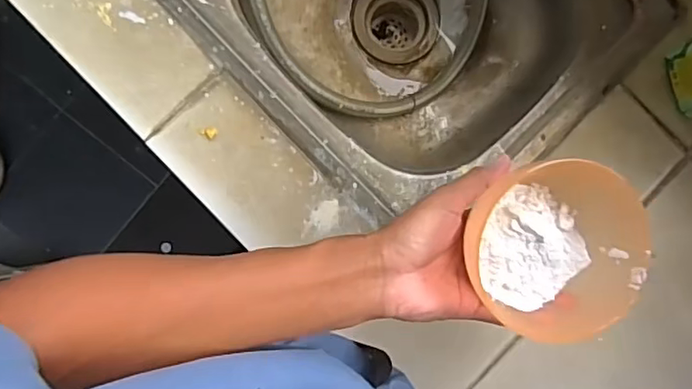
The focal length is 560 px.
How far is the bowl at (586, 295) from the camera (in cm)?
39.2
